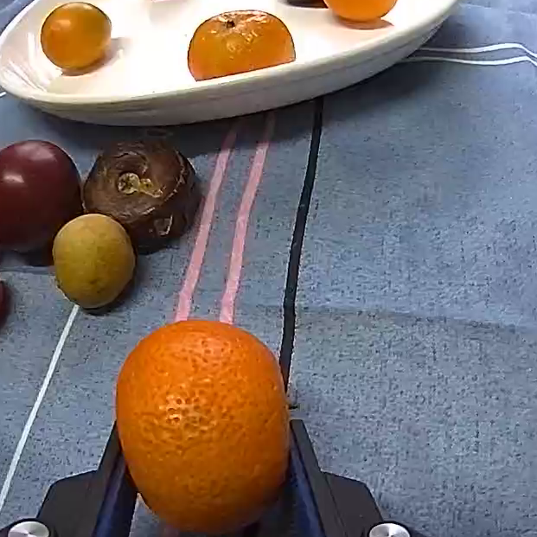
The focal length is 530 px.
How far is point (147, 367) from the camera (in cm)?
9.9
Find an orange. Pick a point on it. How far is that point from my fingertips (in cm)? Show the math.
Where the fingertips would meet: at (214, 447), depth ≈ 12.9 cm
Orange: at (200, 389), depth ≈ 9.3 cm
Forward = object depth - fingertip depth = 9.3 - 12.9 = -3.6 cm
Right of the fingertips ≈ -0.3 cm
Down from the fingertips ≈ -2.1 cm
Straight-line distance = √(forward² + right² + down²) = √((-3.6)² + (-0.3)² + (-2.1)²) = 4.2 cm
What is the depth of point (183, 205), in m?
0.180
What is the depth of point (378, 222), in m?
0.163
